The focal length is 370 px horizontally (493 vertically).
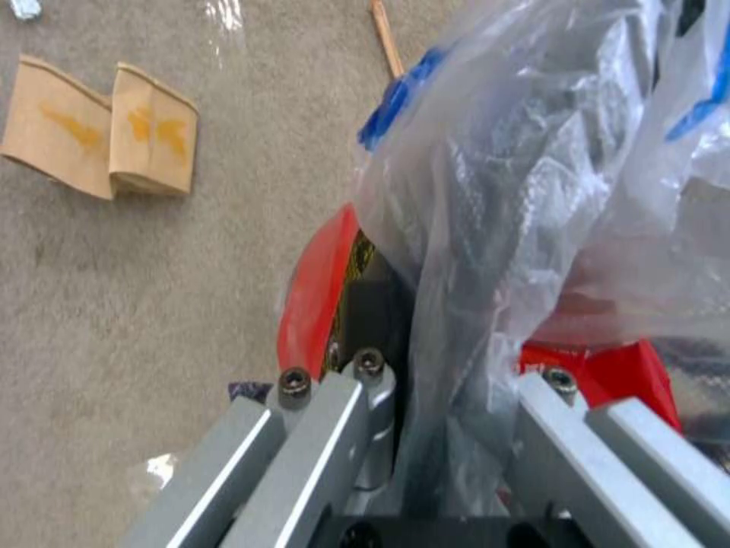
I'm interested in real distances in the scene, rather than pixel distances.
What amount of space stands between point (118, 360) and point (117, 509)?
0.353ft

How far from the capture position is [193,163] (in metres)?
0.41

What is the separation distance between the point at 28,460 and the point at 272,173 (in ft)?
1.03

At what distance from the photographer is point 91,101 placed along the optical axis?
35.2 cm

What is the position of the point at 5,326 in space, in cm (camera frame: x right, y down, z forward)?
(-34.1, 4.0, 34.8)

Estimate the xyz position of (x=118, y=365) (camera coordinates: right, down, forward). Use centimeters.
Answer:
(-24.8, 7.1, 37.0)

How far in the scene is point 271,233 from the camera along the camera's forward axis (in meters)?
0.43

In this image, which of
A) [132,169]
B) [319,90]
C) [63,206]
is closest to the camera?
[132,169]

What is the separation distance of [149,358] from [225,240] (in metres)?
0.12

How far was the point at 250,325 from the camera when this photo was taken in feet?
1.35

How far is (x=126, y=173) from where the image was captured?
323mm

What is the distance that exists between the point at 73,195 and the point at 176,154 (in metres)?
0.11

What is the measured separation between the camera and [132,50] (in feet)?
1.34

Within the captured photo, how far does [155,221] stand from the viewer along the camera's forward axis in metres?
0.40

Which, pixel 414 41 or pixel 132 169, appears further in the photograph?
pixel 414 41

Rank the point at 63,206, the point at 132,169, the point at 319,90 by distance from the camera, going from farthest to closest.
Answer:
1. the point at 319,90
2. the point at 63,206
3. the point at 132,169

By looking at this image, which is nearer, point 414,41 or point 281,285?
point 281,285

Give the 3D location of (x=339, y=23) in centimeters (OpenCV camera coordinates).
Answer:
(-3.3, -24.3, 48.3)

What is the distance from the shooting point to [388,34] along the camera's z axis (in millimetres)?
498

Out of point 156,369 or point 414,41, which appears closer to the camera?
point 156,369

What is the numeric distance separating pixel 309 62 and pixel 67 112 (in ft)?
0.84

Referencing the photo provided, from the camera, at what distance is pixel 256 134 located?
17.20 inches

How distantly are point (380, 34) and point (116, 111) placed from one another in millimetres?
324
